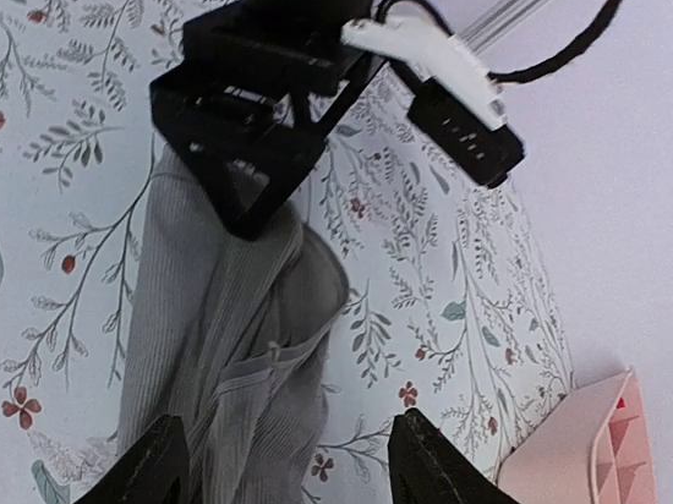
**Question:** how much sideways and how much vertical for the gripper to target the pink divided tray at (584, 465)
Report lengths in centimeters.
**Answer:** right: 19.2, down: 13.6

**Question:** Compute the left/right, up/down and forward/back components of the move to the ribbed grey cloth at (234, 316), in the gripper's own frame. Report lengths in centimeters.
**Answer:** left: 2.4, down: 3.3, forward: 8.8

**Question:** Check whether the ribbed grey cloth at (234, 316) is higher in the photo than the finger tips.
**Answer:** yes

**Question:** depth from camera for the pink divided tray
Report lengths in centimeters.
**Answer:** 18.6

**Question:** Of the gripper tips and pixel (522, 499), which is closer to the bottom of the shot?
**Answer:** pixel (522, 499)

